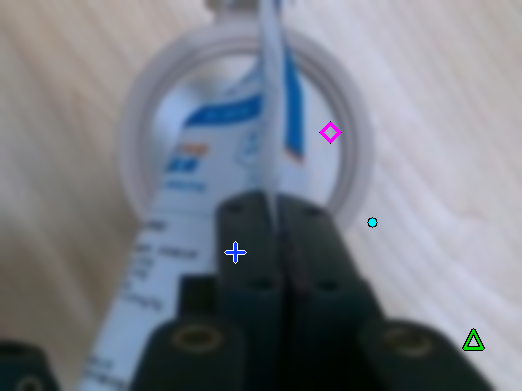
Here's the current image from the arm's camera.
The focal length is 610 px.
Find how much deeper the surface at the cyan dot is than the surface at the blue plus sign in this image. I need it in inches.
7.7 in

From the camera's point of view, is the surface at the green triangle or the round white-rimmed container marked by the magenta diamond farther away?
The surface at the green triangle

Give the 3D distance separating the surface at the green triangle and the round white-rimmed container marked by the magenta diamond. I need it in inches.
6.1 in

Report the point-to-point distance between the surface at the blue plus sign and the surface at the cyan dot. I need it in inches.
8.0 in

